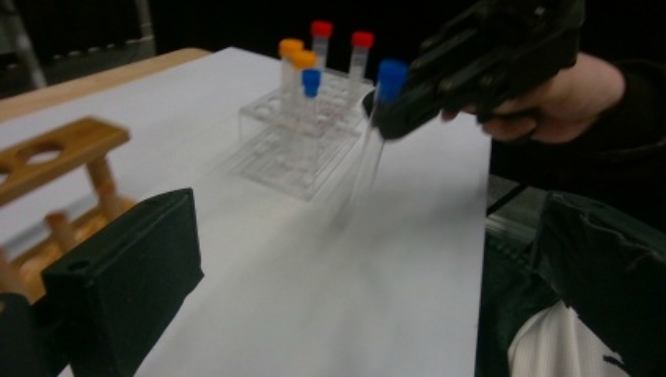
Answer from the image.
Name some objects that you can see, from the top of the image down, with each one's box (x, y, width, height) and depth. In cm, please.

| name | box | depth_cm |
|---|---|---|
| red-capped test tube | [311, 20, 22, 52] | 37.1 |
| red-capped test tube | [349, 31, 25, 73] | 36.1 |
| clear plastic test tube rack | [229, 69, 137, 132] | 31.1 |
| wooden test tube rack | [0, 118, 134, 184] | 18.5 |

